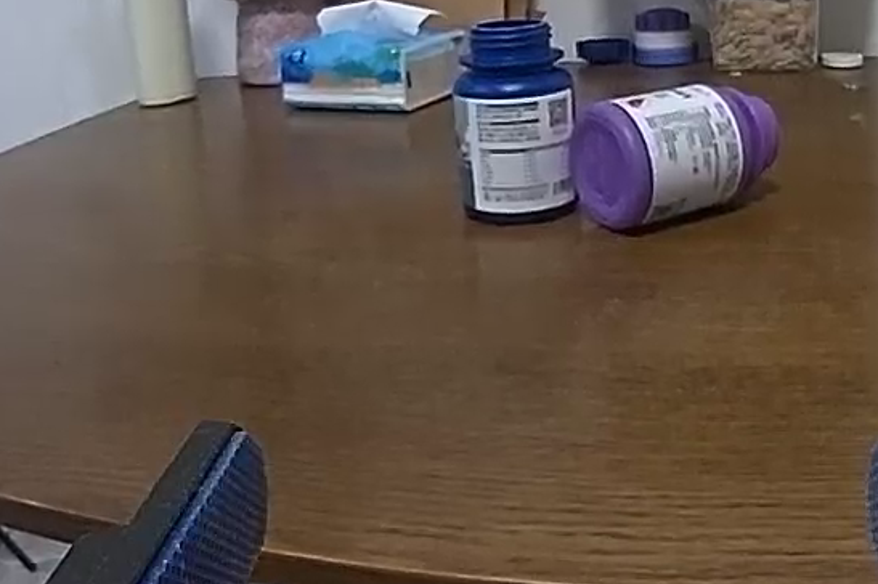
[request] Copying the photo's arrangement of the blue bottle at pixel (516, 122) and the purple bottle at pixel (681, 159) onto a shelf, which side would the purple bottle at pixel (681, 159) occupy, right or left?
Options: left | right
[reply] right
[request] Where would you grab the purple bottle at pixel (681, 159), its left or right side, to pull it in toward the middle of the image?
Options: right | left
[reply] left
